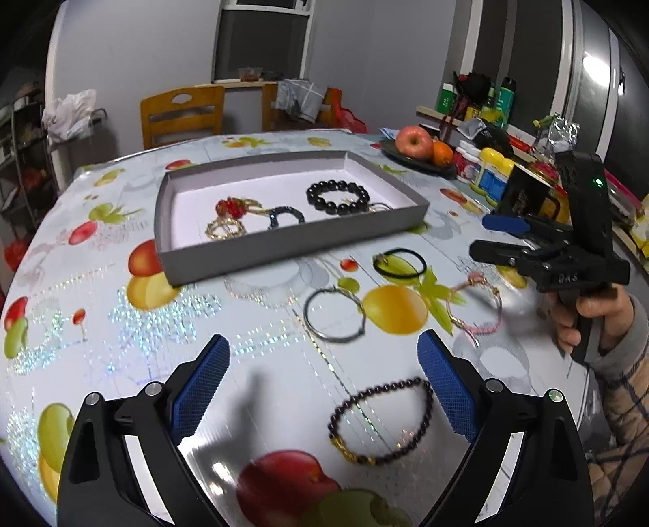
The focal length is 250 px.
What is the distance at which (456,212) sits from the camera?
37.3 centimetres

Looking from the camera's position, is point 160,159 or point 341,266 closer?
point 341,266

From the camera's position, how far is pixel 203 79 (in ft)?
2.868

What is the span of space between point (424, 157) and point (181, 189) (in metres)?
0.476

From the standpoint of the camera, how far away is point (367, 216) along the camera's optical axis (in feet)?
0.778

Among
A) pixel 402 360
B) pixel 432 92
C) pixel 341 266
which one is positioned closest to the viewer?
pixel 402 360

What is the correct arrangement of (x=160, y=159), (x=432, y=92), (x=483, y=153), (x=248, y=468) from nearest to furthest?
1. (x=248, y=468)
2. (x=160, y=159)
3. (x=483, y=153)
4. (x=432, y=92)

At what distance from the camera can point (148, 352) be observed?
0.442ft

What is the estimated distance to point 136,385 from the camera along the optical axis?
0.115m

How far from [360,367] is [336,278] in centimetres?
8.5

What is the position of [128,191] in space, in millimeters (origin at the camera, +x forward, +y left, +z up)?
(298, 317, 123)

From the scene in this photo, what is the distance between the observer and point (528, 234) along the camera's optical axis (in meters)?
0.217

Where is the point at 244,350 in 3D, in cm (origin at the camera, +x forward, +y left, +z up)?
(15.3, 5.3, -5.4)

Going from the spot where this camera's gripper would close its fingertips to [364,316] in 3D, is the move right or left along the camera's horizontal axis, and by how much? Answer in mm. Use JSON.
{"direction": "right", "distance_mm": 31}

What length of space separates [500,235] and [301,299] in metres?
0.356

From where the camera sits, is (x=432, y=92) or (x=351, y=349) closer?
(x=351, y=349)

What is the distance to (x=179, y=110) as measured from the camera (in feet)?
2.783

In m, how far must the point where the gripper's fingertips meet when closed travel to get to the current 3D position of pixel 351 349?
0.045

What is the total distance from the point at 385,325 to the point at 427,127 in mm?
777

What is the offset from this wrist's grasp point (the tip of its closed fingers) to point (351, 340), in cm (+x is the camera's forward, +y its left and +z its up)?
(4.0, -1.9, -1.7)

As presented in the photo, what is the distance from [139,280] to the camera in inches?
7.06

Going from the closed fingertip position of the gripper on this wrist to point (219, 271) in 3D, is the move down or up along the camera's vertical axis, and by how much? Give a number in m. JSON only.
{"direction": "up", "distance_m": 0.032}

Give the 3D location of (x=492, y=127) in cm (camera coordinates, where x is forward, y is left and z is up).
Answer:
(48.7, -45.6, 38.3)

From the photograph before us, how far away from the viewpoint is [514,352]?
170 millimetres

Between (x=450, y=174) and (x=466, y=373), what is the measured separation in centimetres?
61.0

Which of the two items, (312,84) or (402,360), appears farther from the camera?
(312,84)

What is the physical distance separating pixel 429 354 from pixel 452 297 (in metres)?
0.136
